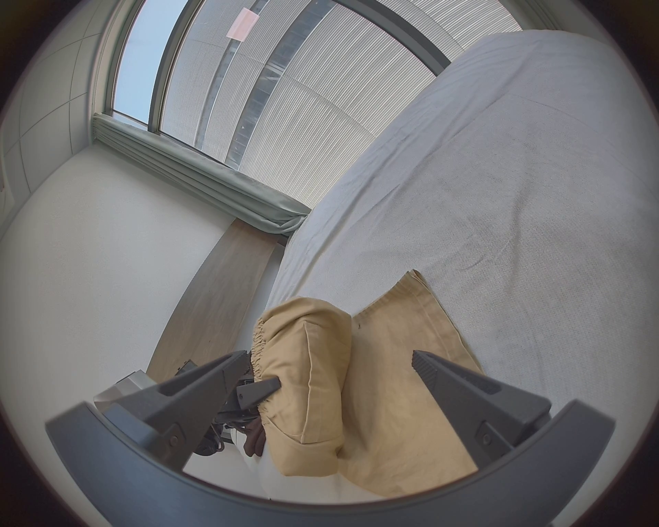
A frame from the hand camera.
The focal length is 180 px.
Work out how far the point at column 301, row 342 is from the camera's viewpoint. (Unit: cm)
17.5 cm
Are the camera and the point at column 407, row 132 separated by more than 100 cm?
no
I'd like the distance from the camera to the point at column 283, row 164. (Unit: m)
1.157 m
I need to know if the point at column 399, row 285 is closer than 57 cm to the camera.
yes
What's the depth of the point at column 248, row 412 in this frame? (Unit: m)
0.160 m
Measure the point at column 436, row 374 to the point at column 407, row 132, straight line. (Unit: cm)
73.7 cm
